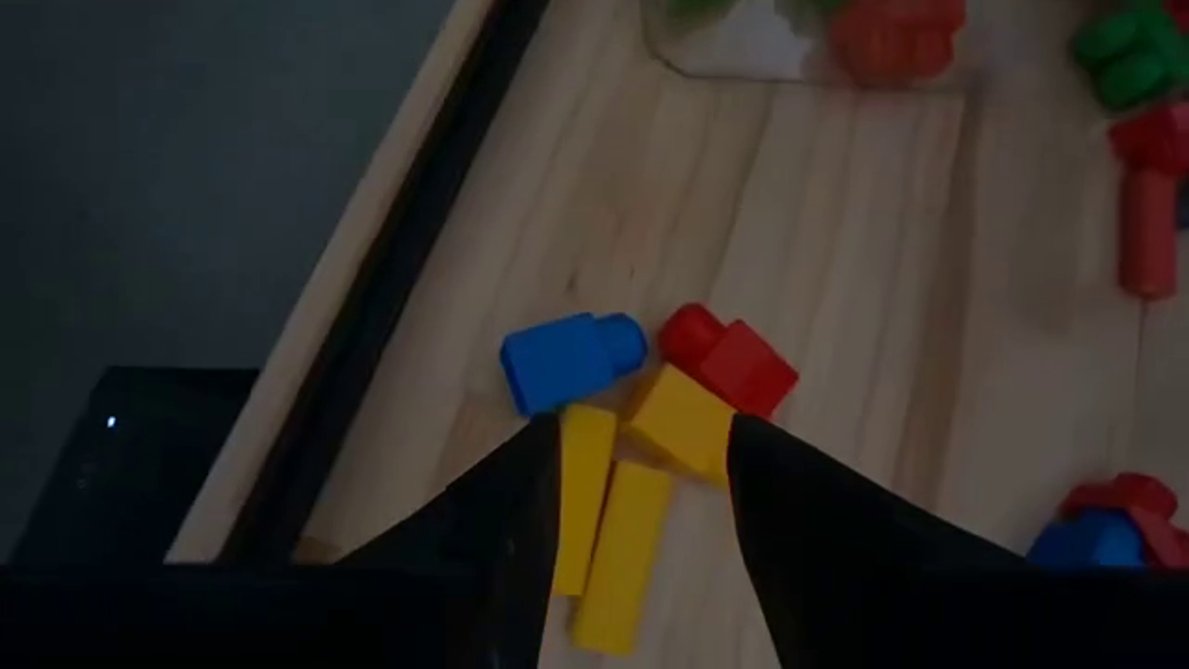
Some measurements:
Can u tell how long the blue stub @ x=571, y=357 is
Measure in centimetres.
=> Around 6.1cm long.
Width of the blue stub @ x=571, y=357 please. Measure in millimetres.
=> Somewhere near 33mm.
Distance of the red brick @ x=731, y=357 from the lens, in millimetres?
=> Depth: 258mm.
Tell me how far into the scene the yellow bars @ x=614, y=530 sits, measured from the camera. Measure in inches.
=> Somewhere near 9.8in.
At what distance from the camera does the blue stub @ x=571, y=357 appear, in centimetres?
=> Close to 24.3cm.
